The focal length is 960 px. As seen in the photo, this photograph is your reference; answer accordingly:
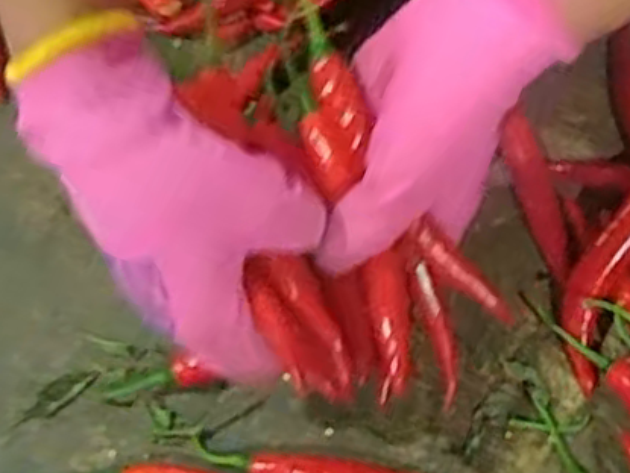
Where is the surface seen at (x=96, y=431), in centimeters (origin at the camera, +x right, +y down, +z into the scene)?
(-11.3, 10.1, 50.1)

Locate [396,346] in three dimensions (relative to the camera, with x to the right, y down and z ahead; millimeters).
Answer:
(35, 47, 408)

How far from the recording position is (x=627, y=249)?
48.3 centimetres

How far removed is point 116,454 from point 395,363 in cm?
17.3

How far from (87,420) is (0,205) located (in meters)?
0.144

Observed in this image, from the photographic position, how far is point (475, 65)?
36.4 cm

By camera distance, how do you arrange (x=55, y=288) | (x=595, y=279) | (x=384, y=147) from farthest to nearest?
(x=55, y=288) > (x=595, y=279) > (x=384, y=147)

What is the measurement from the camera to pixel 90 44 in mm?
333

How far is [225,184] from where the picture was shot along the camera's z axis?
0.352 metres

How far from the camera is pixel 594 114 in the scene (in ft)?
1.860

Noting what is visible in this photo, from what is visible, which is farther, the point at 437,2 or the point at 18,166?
the point at 18,166

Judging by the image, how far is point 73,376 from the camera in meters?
0.515

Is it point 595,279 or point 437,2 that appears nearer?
point 437,2

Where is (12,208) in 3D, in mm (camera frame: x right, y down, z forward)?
(-173, -16, 564)

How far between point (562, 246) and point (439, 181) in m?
0.152

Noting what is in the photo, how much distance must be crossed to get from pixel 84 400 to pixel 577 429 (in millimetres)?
257

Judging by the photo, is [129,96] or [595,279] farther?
[595,279]

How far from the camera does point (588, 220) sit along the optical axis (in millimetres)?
517

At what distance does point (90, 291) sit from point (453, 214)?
221mm

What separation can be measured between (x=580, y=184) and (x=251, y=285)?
234 mm

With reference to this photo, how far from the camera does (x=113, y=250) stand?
1.195 feet

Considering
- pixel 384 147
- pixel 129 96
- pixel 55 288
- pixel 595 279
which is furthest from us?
pixel 55 288

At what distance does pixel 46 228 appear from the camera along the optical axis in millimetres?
557
